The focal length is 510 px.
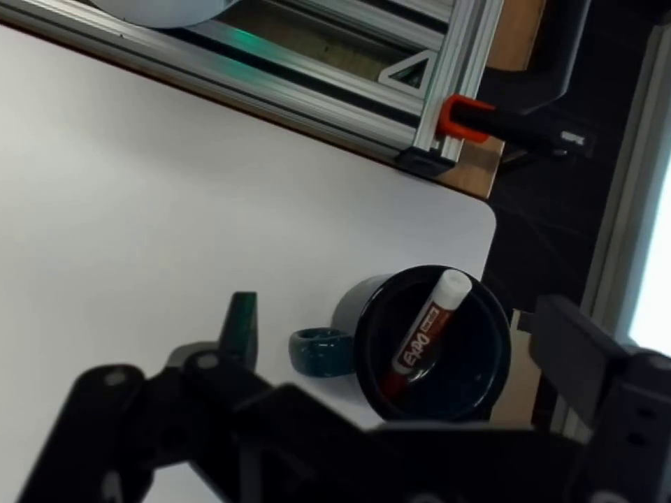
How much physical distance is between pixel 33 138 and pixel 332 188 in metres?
0.225

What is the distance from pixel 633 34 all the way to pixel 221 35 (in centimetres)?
138.2

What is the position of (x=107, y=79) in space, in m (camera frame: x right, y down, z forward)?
(-0.171, -0.129, 0.373)

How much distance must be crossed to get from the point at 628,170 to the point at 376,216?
117.2 centimetres

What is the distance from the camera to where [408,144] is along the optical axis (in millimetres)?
387

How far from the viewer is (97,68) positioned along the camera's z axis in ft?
1.220

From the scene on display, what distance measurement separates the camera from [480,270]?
0.431 meters

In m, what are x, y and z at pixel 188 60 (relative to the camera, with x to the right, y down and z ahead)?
(-0.105, -0.137, 0.360)

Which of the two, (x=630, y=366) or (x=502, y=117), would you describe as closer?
(x=630, y=366)

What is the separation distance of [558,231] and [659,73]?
47.2cm

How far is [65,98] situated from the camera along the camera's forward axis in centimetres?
36.6

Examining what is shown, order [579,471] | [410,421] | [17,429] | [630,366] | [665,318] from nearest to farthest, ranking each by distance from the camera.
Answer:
[579,471] < [630,366] < [410,421] < [17,429] < [665,318]

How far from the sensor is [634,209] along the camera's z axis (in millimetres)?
1326

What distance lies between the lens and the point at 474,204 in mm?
432

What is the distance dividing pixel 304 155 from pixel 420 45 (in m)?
0.119

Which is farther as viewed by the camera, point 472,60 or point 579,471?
point 472,60

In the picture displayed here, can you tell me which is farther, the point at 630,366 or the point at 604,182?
the point at 604,182

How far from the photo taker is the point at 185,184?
38.2cm

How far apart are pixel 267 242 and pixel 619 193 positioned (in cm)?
122.1

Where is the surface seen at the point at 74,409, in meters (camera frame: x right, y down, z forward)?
(-0.050, 0.030, 0.094)

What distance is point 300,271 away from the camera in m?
0.398

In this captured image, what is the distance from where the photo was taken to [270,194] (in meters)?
0.396

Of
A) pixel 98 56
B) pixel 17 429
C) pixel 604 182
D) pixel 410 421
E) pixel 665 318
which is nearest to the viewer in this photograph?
pixel 410 421
